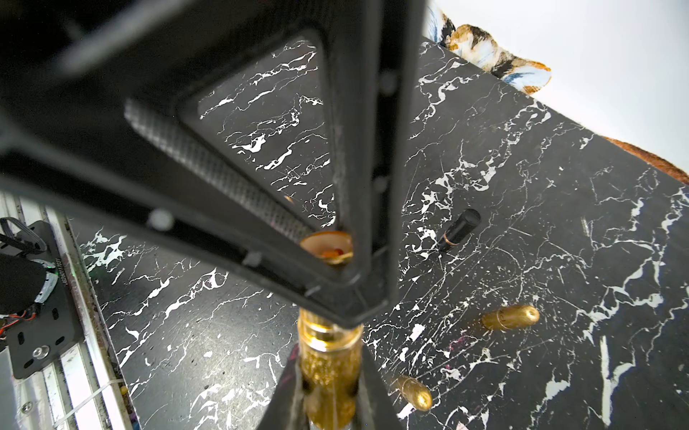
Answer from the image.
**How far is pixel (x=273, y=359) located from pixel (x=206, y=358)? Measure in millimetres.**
It's about 78 mm.

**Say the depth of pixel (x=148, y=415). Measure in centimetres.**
25.9 cm or so.

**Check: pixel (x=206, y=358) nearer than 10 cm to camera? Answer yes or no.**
No.

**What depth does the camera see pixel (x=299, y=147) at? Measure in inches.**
About 15.8 in.

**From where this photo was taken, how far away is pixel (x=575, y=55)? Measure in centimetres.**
About 37.5 cm from the camera.

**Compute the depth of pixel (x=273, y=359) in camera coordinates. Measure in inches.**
I'd estimate 10.8 in.

